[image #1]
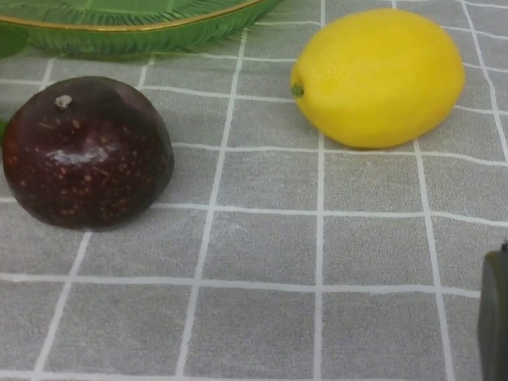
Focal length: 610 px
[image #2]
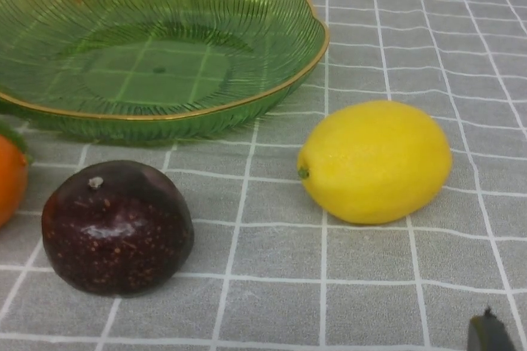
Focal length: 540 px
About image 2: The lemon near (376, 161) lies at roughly 10.7 inches from the camera.
